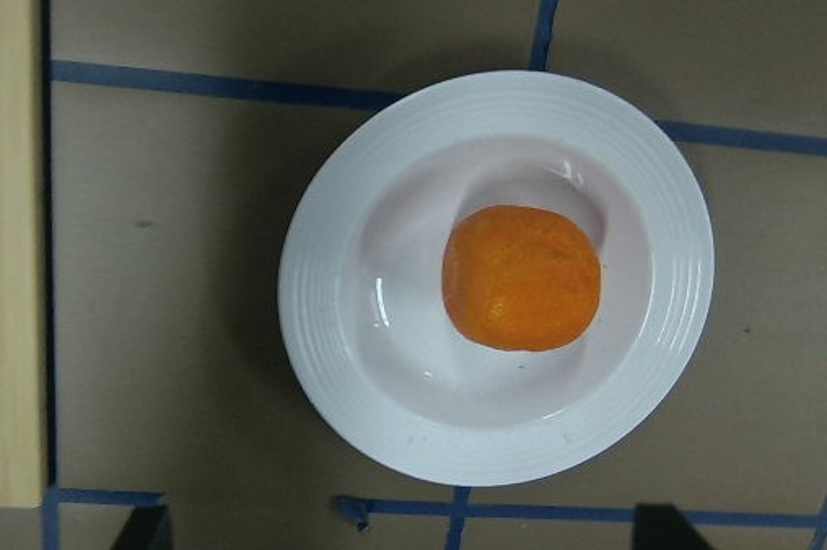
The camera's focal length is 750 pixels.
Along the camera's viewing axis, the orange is 35 cm out.
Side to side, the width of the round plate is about 23 cm.
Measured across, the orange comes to 8 cm.
